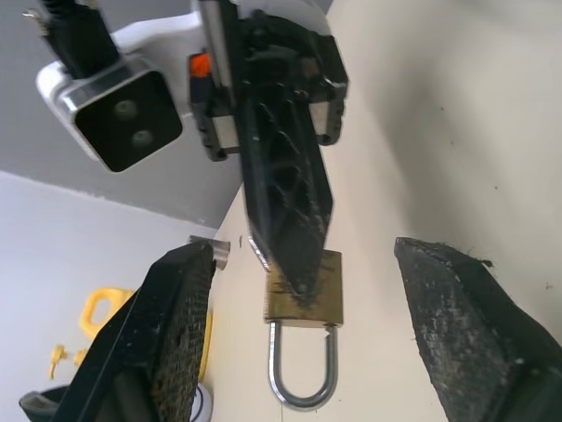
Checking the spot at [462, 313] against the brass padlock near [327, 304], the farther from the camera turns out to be the brass padlock near [327, 304].
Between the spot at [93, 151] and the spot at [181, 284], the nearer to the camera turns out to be the spot at [181, 284].
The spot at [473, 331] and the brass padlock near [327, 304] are 6.0 cm apart.
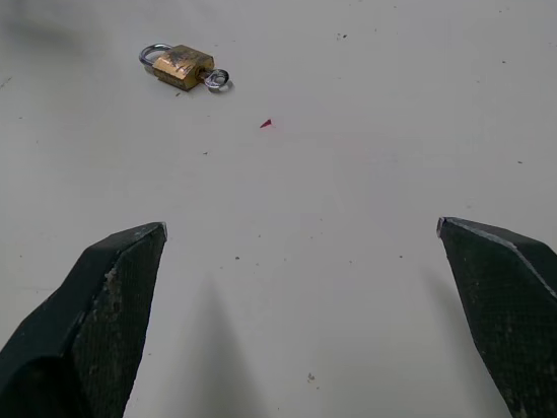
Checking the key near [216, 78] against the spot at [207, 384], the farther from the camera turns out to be the key near [216, 78].
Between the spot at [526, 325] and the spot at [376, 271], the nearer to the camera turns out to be the spot at [526, 325].
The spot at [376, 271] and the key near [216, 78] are 12.8 cm apart.
